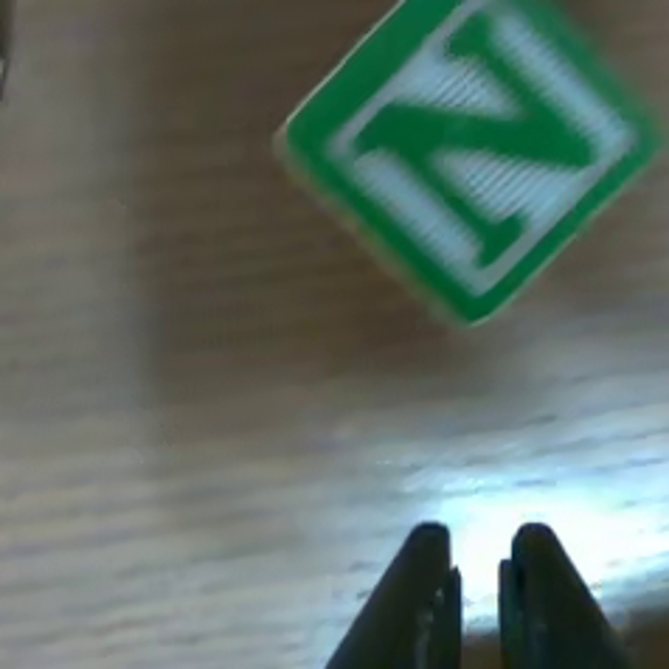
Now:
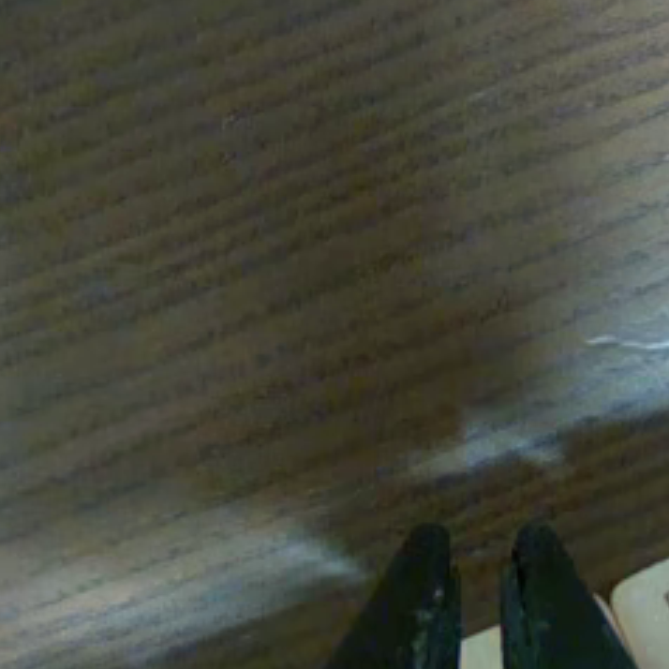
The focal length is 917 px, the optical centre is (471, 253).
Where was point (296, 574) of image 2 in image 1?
out of view
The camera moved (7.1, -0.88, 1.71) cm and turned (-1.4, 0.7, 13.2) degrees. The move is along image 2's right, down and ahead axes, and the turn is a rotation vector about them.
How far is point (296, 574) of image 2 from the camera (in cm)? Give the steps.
Match in image 1: out of view, so can't triangulate
Depth by eye ≈ 11.5 cm
